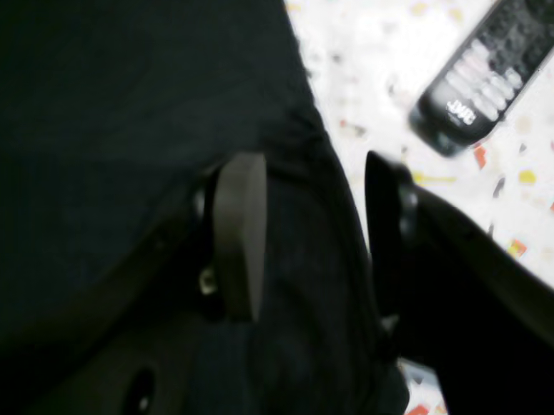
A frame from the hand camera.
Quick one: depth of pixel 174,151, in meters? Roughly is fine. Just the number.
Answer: 0.23
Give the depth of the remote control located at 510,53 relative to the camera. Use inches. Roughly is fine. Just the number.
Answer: 8
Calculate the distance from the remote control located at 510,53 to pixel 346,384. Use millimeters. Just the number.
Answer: 213
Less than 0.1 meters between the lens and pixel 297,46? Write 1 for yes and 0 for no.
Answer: 0
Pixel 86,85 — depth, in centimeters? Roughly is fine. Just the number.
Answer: 23
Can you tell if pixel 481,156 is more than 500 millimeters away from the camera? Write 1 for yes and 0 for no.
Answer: 0
